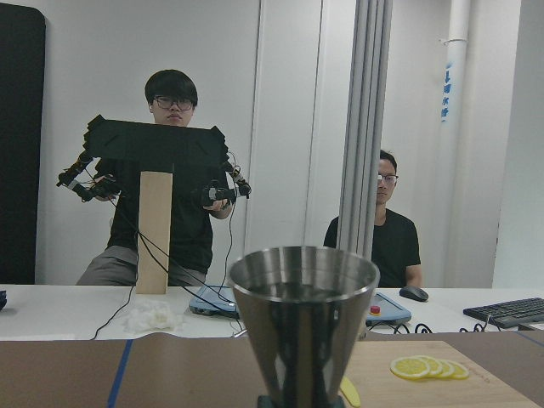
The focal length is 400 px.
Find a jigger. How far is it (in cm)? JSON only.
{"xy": [308, 337], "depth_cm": 11.5}
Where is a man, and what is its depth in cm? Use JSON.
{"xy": [395, 246], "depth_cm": 189.0}
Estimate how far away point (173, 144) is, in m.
1.249
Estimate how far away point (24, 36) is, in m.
2.161
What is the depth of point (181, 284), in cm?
150.0
